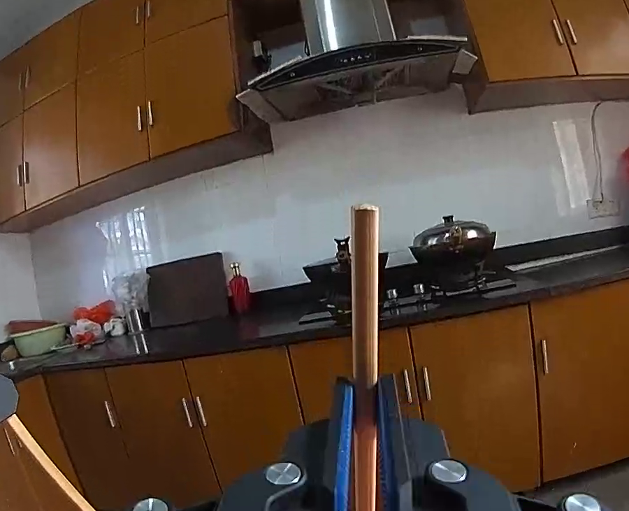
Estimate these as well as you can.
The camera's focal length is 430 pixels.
How far is point (192,211) from where the picture was taken, in meters? Round it. About 2.0 metres.
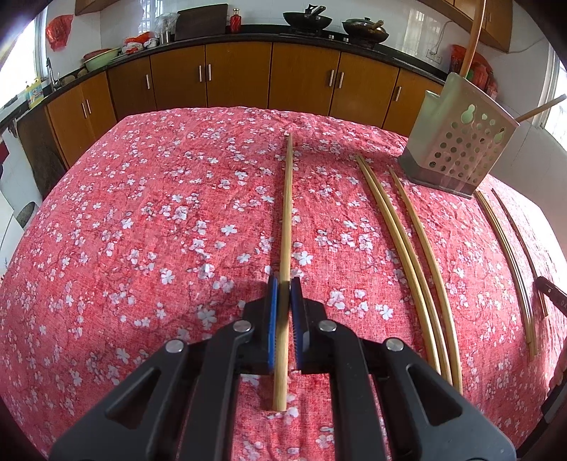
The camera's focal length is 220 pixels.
How far is the perforated grey utensil holder at (457,152) from where the picture was taken, in meters? Round it. About 0.2 metres.
